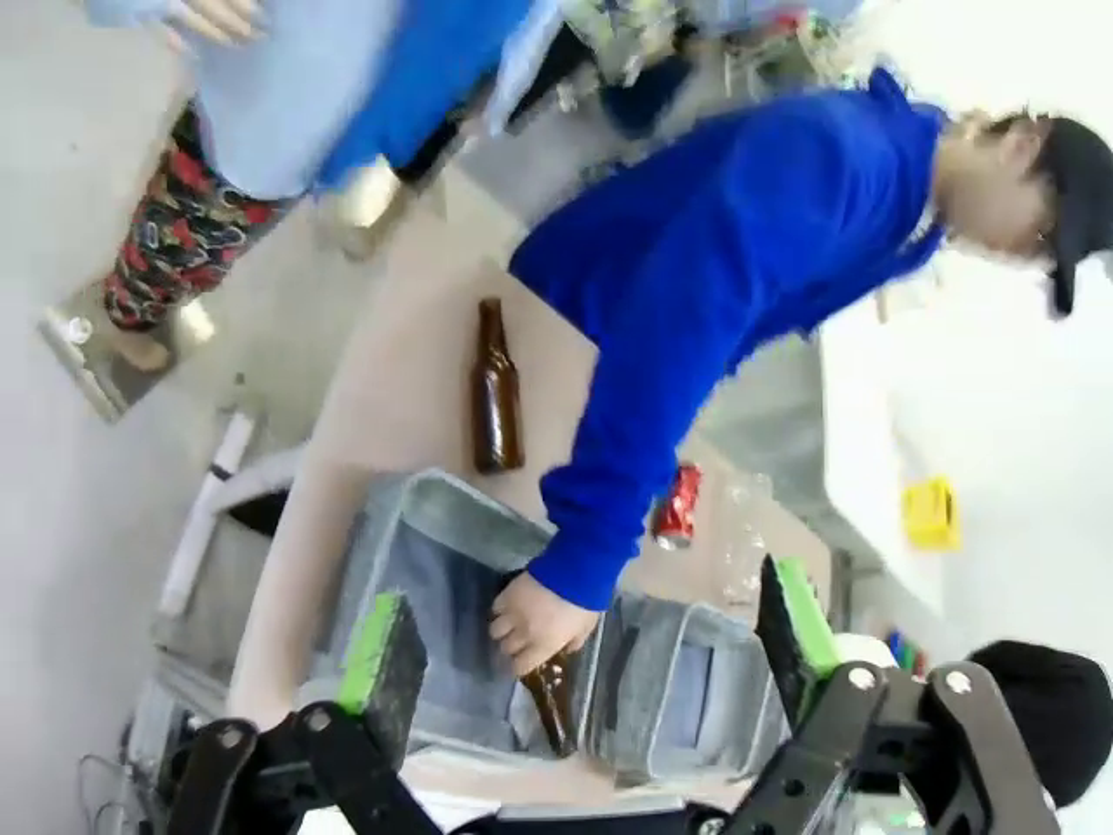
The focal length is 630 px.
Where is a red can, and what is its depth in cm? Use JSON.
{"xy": [673, 514], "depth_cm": 88.7}
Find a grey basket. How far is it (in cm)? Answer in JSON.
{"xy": [435, 540], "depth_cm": 61.8}
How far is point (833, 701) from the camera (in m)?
0.085
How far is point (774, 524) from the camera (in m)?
1.181
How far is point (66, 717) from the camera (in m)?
0.861
